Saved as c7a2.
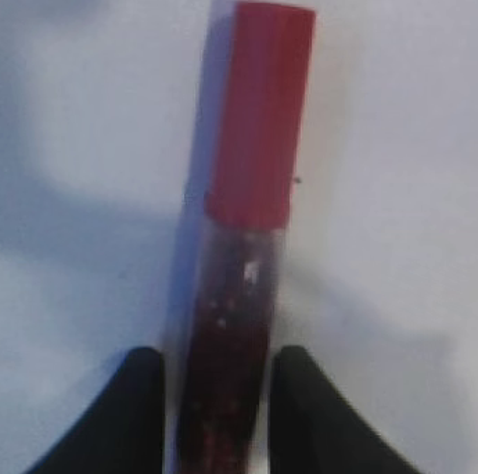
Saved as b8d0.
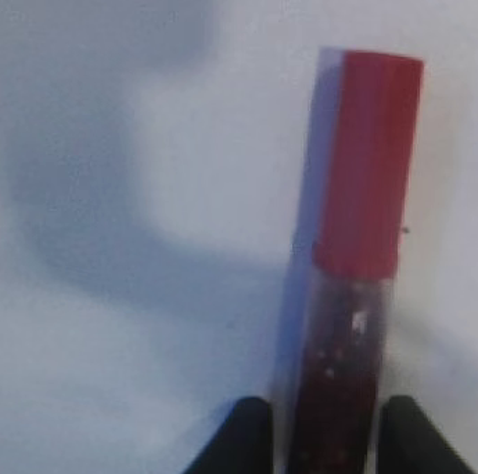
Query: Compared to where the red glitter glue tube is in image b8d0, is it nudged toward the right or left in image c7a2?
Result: left
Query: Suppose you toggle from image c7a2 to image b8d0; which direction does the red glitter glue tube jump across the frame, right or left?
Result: right
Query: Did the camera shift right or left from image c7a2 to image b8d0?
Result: left
